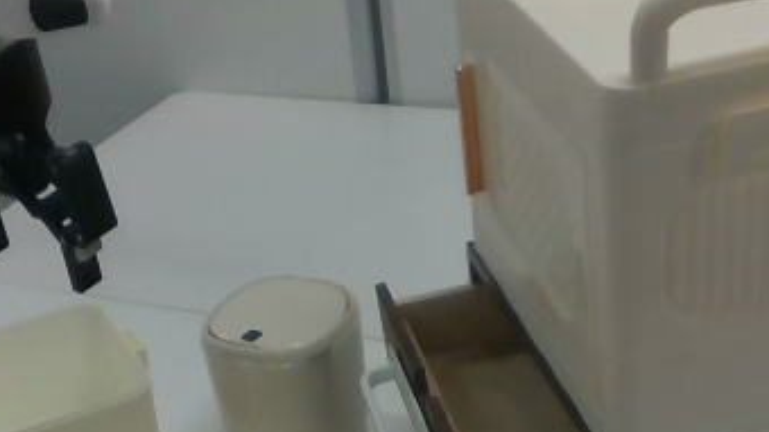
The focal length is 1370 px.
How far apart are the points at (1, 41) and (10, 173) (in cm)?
9.0
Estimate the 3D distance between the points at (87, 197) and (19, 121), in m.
0.060
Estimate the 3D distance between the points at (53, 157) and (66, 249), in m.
0.065
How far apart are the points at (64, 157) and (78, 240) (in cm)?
6.2
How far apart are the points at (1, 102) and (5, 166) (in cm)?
4.8
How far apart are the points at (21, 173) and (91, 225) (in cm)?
5.5
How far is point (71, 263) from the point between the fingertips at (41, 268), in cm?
5.5
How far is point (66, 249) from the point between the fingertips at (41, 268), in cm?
6.0
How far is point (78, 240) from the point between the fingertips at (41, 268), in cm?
7.0
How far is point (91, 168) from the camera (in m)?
0.843
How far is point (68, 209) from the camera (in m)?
0.846
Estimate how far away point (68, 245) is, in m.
0.870
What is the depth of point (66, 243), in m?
0.869
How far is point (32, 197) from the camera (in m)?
0.858
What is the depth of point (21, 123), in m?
0.831
